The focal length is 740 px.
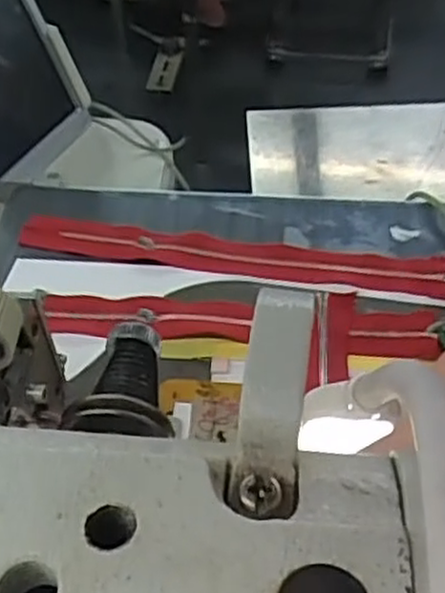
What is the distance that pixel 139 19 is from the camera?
105.14 inches

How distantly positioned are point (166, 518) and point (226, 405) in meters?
0.317

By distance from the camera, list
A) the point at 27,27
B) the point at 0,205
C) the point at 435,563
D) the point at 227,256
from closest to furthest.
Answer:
the point at 435,563, the point at 227,256, the point at 0,205, the point at 27,27

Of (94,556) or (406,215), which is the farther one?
(406,215)

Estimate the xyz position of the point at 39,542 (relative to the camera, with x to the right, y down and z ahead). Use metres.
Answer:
(-0.026, 0.036, 0.106)

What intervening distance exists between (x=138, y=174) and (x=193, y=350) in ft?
1.213

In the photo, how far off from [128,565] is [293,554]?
0.023 meters

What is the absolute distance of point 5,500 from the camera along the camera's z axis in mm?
110

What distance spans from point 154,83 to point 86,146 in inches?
70.50

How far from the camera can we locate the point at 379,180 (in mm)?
991

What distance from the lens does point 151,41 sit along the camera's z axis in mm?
2550

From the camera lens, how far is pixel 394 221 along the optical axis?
529 mm

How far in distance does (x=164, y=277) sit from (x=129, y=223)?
72 millimetres

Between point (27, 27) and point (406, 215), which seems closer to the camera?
point (406, 215)

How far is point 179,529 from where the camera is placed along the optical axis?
10.6cm

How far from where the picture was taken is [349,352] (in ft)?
1.477

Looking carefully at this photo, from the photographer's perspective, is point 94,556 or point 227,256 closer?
point 94,556

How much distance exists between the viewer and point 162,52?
8.242 ft

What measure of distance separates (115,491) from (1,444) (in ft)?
0.066

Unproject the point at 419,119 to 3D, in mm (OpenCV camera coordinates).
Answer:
(276, -246, 1057)

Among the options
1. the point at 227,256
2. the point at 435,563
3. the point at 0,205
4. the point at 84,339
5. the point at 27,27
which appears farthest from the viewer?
the point at 27,27

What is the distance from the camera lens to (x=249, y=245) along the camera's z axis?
519 mm

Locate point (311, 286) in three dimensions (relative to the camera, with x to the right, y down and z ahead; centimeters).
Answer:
(5.9, -0.6, 49.2)
